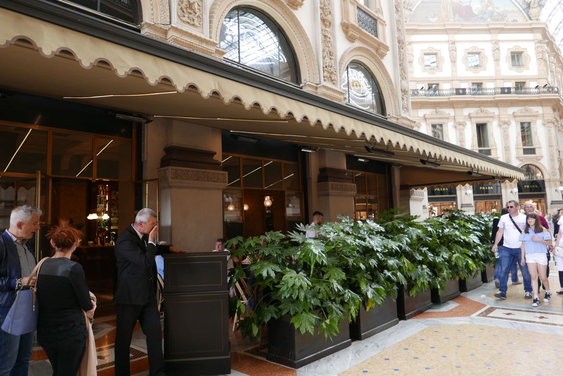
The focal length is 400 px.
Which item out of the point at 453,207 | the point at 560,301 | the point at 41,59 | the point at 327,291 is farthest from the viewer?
the point at 453,207

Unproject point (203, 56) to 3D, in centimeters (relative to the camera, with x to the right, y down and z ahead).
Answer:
(-75, -127, 381)

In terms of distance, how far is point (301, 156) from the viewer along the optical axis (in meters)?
10.3

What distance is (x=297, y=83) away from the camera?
403 inches

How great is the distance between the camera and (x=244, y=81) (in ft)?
13.8

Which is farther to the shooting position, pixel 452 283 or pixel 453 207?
pixel 453 207

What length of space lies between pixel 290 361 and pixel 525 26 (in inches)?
1703

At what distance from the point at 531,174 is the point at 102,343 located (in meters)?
40.2

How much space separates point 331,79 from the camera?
1058 centimetres

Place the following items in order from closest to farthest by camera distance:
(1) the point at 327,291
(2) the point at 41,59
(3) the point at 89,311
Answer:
(3) the point at 89,311, (2) the point at 41,59, (1) the point at 327,291

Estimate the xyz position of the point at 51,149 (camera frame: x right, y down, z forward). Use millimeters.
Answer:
(-3460, -586, 5957)

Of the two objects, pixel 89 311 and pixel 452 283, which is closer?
pixel 89 311

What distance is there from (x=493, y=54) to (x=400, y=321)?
39.1 meters

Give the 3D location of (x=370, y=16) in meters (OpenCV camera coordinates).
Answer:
(2.92, -5.64, 13.03)

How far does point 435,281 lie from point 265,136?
4638 millimetres

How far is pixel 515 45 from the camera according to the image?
37312 millimetres

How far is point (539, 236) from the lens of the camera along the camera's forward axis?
658cm

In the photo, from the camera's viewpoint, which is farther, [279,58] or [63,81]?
[279,58]

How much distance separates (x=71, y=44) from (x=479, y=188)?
39480mm

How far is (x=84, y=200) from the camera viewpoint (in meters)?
12.5

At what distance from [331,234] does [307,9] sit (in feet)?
24.4

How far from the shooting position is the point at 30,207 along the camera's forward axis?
3145 mm

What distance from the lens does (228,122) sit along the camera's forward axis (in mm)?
6863
